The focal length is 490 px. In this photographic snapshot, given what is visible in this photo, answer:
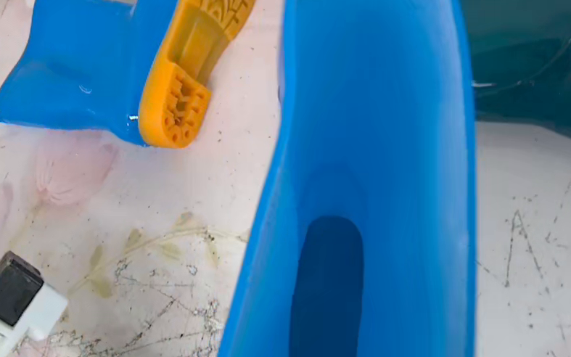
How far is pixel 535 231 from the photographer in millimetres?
374

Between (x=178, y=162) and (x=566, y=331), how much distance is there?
322 mm

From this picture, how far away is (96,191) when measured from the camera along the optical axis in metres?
0.484

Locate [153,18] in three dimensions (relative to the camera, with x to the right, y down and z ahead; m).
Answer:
(-0.125, -0.140, 0.437)

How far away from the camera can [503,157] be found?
393mm

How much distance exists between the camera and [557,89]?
34.8cm

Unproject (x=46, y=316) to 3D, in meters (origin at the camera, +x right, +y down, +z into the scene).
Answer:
(-0.147, 0.079, 0.280)

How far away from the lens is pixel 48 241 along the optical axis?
1.585 ft

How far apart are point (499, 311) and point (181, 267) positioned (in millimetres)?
247

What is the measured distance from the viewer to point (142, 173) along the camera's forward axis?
47.4 centimetres

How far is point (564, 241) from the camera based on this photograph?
1.209 feet

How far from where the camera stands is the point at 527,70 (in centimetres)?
35.6

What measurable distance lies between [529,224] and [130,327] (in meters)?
0.328

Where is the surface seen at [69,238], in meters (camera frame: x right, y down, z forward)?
(-0.226, 0.058, 0.476)

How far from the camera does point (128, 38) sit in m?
0.471
